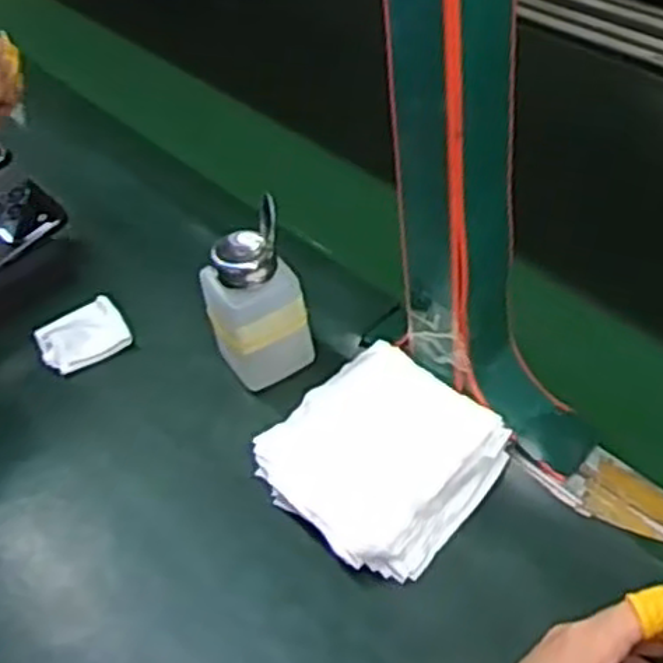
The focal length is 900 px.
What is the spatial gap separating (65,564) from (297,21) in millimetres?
865

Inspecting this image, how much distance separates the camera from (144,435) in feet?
1.93

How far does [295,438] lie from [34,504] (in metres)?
0.16

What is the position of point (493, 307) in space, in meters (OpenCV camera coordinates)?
(0.094, -0.015, 0.528)

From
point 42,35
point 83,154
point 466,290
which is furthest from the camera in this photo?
point 42,35

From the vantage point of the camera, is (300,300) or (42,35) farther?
(42,35)

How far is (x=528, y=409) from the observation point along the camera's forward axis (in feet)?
1.80

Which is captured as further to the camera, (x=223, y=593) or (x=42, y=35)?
(x=42, y=35)

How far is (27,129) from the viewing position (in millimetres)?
802

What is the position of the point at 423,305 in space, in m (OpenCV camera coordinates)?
(0.054, -0.016, 0.534)

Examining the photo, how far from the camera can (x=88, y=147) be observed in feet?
2.90

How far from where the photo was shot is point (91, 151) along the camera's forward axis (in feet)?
2.92

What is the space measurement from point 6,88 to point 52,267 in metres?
0.14

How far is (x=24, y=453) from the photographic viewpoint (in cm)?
59.3

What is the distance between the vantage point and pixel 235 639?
0.49 metres

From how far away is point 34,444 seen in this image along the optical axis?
0.60 metres

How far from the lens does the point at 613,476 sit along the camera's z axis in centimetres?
53.7

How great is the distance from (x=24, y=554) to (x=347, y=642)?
193mm

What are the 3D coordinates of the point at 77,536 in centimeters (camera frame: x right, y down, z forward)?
(-14.7, 11.8, 53.9)

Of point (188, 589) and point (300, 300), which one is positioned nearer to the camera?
point (188, 589)

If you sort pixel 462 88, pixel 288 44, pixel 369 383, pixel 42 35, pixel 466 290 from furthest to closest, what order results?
1. pixel 288 44
2. pixel 42 35
3. pixel 369 383
4. pixel 466 290
5. pixel 462 88

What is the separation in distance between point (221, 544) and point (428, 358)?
164 millimetres

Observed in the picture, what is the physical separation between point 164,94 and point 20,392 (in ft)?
2.05
